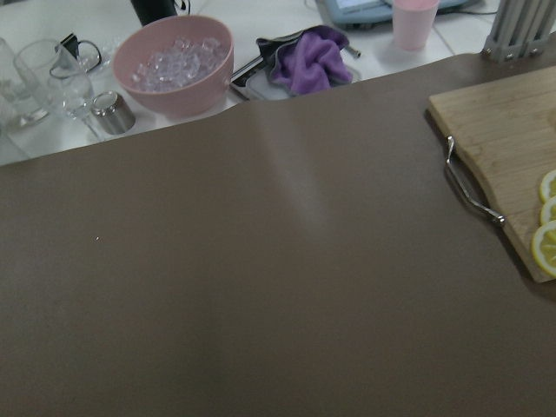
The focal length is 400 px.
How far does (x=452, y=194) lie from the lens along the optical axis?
1.378 ft

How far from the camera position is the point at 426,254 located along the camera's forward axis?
39.0cm

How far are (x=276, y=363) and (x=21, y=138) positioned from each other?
1.961 ft

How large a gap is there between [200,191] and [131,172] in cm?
9.7

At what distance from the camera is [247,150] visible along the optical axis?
0.49 m

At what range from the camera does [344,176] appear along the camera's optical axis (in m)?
0.45

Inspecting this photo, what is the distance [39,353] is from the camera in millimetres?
389

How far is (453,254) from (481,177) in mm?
89

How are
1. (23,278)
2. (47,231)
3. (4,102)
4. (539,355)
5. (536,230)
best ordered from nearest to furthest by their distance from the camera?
1. (539,355)
2. (536,230)
3. (23,278)
4. (47,231)
5. (4,102)

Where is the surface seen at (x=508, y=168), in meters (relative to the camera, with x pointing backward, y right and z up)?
(-0.407, 0.232, 0.042)

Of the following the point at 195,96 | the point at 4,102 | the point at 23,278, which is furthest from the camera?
the point at 4,102

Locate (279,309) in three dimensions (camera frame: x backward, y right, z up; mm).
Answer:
(-381, 1, -93)

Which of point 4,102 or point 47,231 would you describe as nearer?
point 47,231

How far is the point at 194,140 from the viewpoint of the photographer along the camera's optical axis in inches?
20.03

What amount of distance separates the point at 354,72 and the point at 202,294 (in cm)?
44.9

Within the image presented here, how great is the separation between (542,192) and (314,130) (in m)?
0.25

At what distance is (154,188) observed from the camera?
1.563ft

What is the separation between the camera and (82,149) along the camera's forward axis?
526mm

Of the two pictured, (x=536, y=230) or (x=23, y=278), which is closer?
(x=536, y=230)

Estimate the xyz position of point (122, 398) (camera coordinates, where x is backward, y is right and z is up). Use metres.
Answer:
(-0.357, -0.138, -0.166)

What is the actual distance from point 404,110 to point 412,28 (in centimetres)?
25.9

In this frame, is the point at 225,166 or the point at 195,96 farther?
the point at 195,96

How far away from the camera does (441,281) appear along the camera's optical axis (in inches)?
14.73
